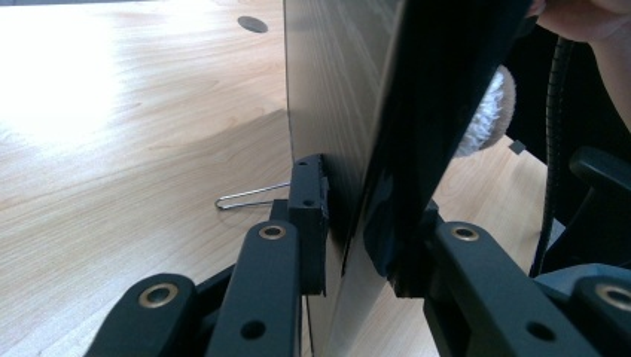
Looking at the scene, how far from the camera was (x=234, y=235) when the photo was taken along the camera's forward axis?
10.63 inches

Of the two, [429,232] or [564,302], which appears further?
[429,232]

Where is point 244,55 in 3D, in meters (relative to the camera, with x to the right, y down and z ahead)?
(-0.098, -0.170, 0.446)

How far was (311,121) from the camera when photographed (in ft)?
0.566

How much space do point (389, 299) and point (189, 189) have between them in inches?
7.88

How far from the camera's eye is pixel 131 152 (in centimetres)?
28.6

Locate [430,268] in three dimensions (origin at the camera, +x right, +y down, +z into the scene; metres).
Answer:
(0.029, 0.023, 0.081)

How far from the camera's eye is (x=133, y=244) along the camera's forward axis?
23.7 cm

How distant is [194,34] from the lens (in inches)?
17.14

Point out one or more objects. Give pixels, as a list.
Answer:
- wire clip (249, 197)

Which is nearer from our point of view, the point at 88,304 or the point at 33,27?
the point at 88,304

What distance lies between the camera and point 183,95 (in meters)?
0.354

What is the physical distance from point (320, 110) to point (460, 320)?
0.087 m

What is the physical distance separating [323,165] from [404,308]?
8.53 inches

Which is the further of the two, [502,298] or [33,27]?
[33,27]

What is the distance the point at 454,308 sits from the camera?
74mm

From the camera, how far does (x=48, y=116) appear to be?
0.278 m

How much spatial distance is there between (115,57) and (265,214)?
0.819ft
